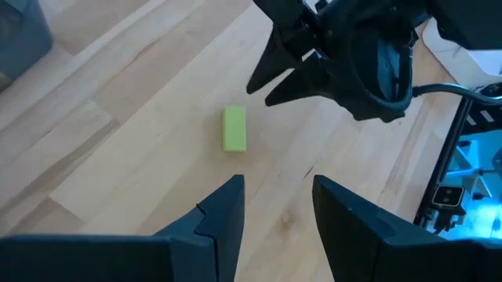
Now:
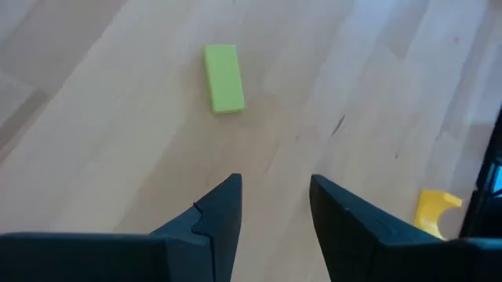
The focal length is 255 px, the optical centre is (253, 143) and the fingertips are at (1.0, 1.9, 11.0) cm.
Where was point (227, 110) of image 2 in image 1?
[233, 150]
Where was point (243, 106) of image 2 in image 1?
[244, 149]
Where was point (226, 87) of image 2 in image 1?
[234, 134]
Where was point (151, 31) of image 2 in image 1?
[190, 93]
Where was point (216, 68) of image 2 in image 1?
[229, 121]
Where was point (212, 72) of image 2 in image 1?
[226, 123]
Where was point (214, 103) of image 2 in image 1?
[225, 143]
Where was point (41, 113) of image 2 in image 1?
[113, 134]
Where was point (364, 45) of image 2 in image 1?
[332, 120]
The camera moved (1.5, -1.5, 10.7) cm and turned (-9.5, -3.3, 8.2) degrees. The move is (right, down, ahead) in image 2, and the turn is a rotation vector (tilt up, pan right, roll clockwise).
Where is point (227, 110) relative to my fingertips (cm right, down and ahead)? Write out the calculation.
Same point in image 1: (233, 150)
Lens distortion: small
Corrected for the turn = (233, 150) rotated by (9.5, 3.3, -8.2) degrees = (246, 109)
Parallax in x = 246 - 227 = 19 px
Pixels from centre = 246 - 253 = -7 px
Depth = (focal length · move right - pixels from centre · move ahead) / parallax = (255 · 1.5 - (-7) · 10.7) / 19 = (382.5 - (-74.9)) / 19 = 457.4 / 19 = 24.1 cm
Right of the camera = (x - centre x) · depth / focal length = (227 - 253) · 24.1 / 255 = -2.5 cm
Down from the camera = (y - centre y) · depth / focal length = (110 - 143) · 24.1 / 255 = -3.1 cm
From the fingertips = (right, down, depth) - fingertips = (-2.5, -3.1, 24.1) - (1.0, 1.9, 11.0) = (-3.5, -5.0, 13.1) cm
Would closing now pinch that exact spot? no
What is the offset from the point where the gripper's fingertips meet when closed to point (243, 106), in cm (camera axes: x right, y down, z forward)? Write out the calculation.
Same point in image 1: (244, 149)
Lens distortion: small
Corrected for the turn = (244, 149) rotated by (9.5, 3.3, -8.2) degrees = (257, 107)
Parallax in x = 257 - 243 = 14 px
Pixels from centre = 257 - 253 = 4 px
Depth = (focal length · move right - pixels from centre · move ahead) / parallax = (255 · 1.5 - 4 · 10.7) / 14 = (382.5 - 42.8) / 14 = 339.7 / 14 = 24.3 cm
Right of the camera = (x - centre x) · depth / focal length = (243 - 253) · 24.3 / 255 = -1.0 cm
Down from the camera = (y - centre y) · depth / focal length = (106 - 143) · 24.3 / 255 = -3.5 cm
From the fingertips = (right, down, depth) - fingertips = (-1.0, -3.5, 24.3) - (1.0, 1.9, 11.0) = (-2.0, -5.4, 13.3) cm
Would closing now pinch that exact spot? no
